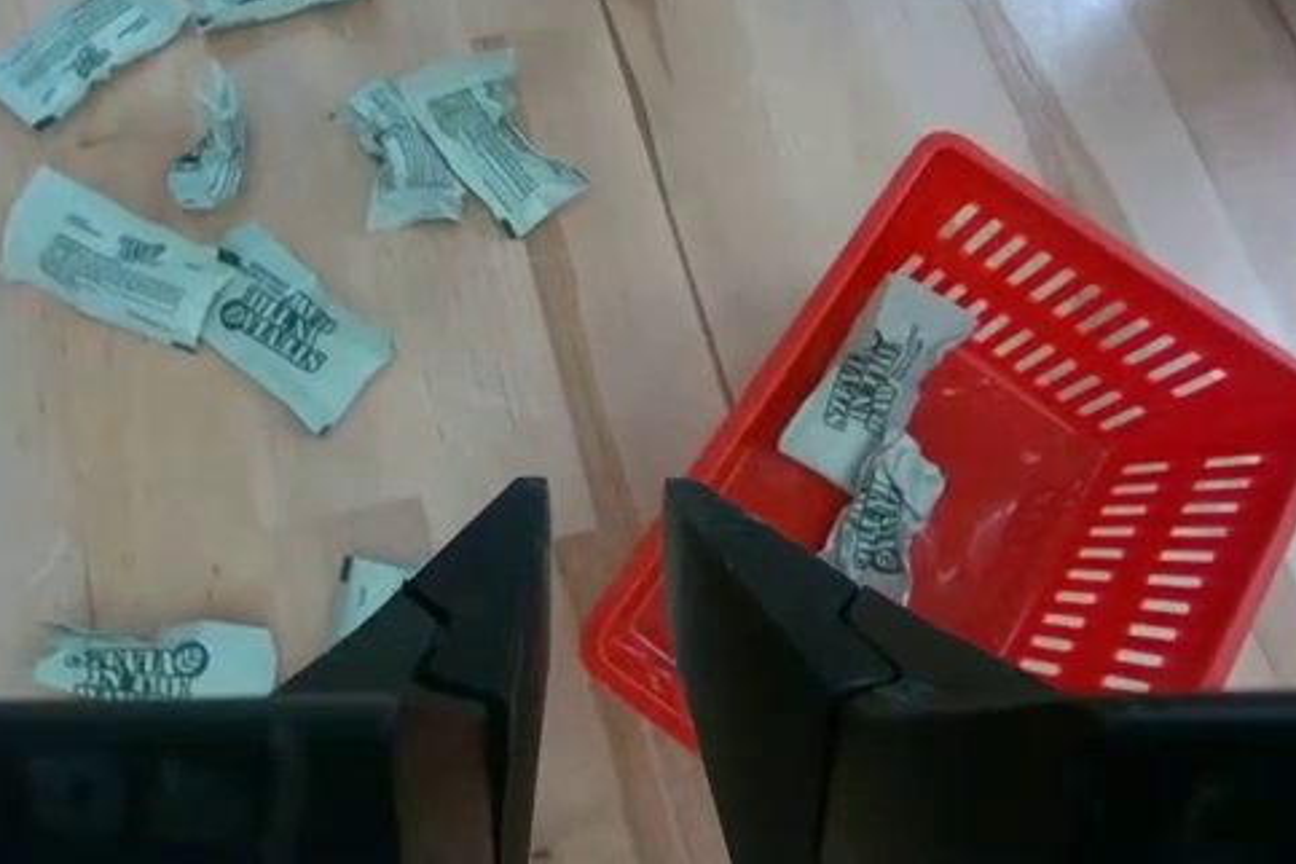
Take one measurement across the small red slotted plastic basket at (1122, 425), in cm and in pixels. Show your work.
Real size ≈ 11.4 cm
Edges: (811, 297), (1266, 592)
Size in the image = √((1266 − 811)² + (592 − 297)²) = 542 px
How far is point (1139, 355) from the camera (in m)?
0.219
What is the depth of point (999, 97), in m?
0.278
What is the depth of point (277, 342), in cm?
23.9
